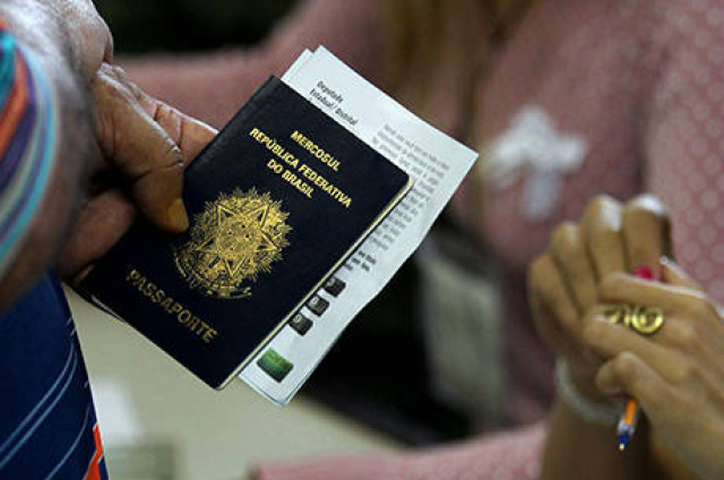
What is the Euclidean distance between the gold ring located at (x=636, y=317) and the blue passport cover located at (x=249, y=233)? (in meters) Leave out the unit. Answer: 0.288
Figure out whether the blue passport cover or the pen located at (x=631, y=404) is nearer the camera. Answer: blue passport cover
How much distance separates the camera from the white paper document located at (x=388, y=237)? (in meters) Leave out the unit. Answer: 0.700
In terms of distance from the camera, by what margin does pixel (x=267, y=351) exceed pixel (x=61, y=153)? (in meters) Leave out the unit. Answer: 0.135
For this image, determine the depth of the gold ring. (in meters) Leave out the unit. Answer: 0.901
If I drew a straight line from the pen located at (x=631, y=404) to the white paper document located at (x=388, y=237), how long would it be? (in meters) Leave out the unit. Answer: 0.265
